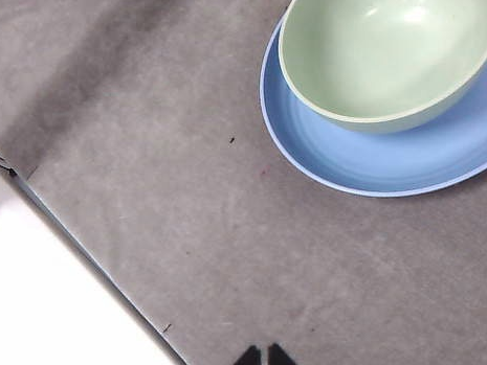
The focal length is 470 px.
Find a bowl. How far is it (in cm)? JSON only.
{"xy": [380, 65], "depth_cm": 34.8}
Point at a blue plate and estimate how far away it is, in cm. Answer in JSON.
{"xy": [428, 157], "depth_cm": 31.9}
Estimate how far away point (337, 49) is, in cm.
35.4
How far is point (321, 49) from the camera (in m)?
0.349
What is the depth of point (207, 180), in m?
0.384
